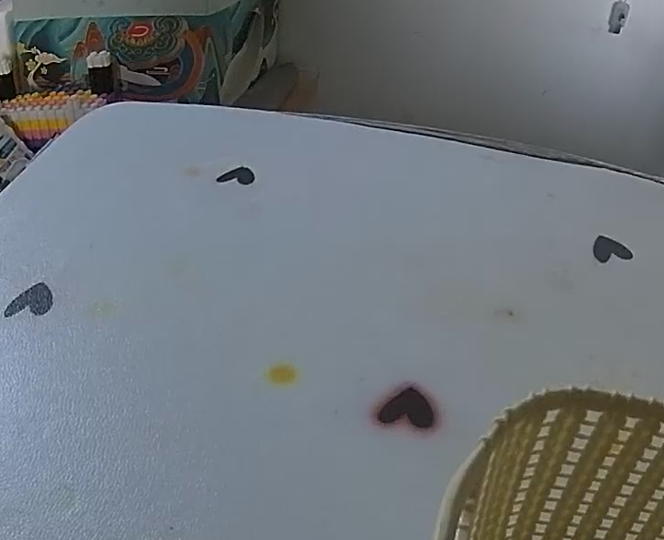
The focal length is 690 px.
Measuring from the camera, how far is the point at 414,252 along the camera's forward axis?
0.403m

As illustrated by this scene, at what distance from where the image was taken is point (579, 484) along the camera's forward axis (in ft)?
0.651

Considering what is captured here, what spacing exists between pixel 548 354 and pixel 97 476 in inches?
8.97

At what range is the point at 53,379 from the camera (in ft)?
1.042

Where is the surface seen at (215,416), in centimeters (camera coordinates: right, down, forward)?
(-5.3, 6.4, 30.2)

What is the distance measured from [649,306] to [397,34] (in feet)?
2.846

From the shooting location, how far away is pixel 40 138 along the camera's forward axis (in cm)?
88.5

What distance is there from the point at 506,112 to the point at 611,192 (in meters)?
0.721

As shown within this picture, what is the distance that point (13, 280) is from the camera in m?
0.378

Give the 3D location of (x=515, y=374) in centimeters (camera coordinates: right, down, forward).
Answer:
(9.1, 5.1, 32.8)

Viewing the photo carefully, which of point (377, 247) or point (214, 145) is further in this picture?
point (214, 145)

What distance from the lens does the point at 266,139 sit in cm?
50.7

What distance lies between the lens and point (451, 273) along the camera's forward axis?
1.273 ft

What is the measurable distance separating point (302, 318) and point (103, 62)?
0.703 metres

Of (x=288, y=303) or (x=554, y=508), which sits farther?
(x=288, y=303)

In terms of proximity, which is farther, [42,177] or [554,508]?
[42,177]

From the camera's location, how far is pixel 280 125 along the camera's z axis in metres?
0.524

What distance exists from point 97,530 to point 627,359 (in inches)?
10.84

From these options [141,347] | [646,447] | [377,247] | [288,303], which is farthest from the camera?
[377,247]

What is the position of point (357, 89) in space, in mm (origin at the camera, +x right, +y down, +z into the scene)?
(37, -326, 1204)

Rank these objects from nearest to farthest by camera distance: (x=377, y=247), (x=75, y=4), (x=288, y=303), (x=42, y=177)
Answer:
(x=288, y=303) → (x=377, y=247) → (x=42, y=177) → (x=75, y=4)

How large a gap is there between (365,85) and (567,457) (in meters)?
1.073

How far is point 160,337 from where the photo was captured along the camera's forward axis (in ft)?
1.122
